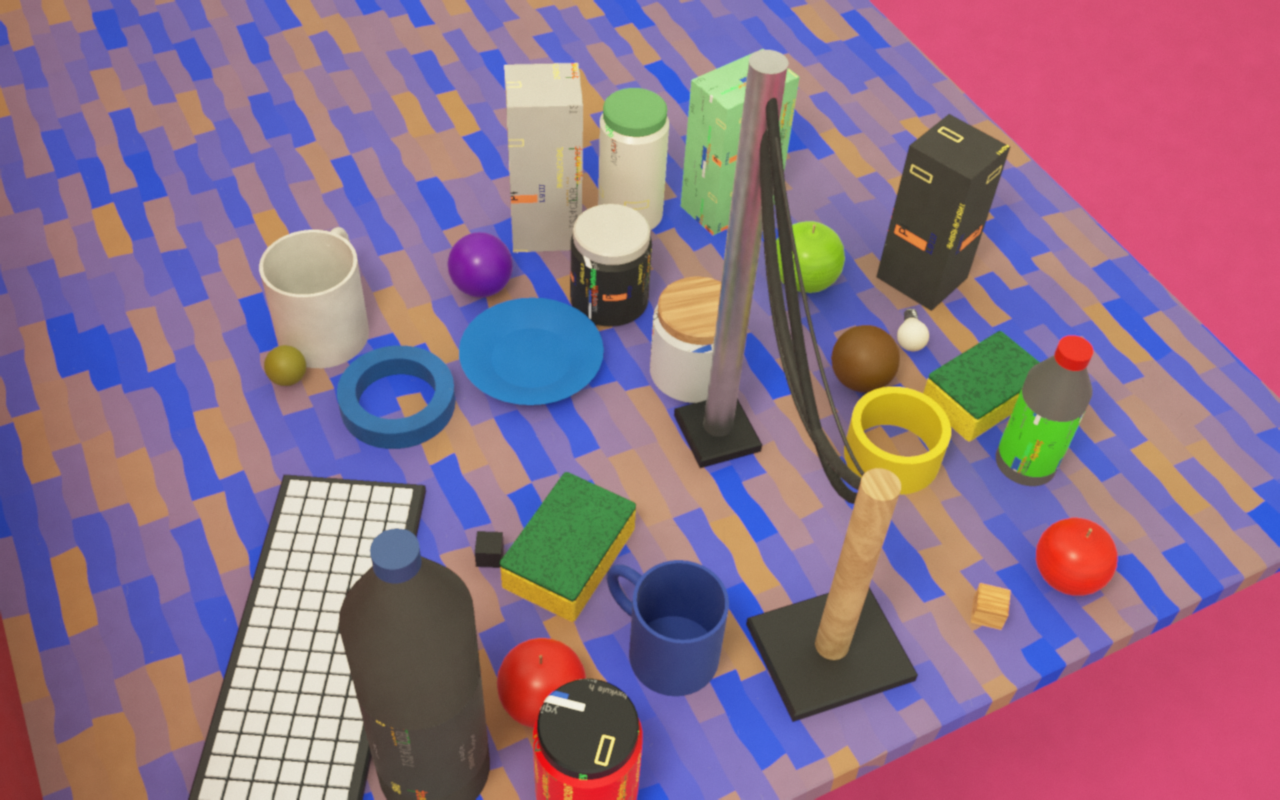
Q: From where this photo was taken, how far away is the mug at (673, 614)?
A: around 113.3 cm
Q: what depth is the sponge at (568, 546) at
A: around 113.4 cm
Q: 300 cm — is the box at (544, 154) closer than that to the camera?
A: yep
